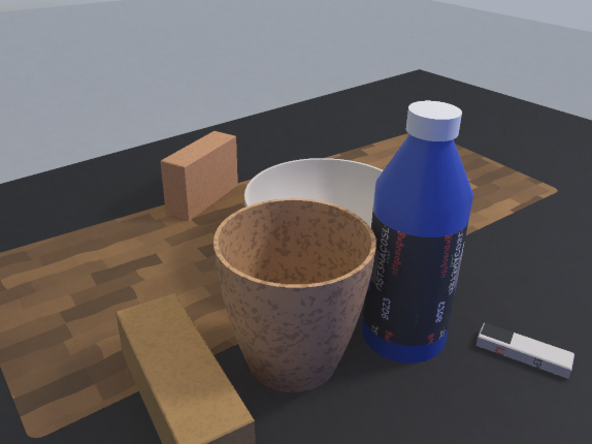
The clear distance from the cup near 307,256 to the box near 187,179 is 5.9 inches.
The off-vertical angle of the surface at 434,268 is 0°.
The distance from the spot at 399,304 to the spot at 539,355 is 4.1 inches.
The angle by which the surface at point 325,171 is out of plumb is 8°.
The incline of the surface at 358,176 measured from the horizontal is 82°.
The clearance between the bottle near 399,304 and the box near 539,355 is 0.8 inches.
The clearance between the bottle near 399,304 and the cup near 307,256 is 0.2 inches.
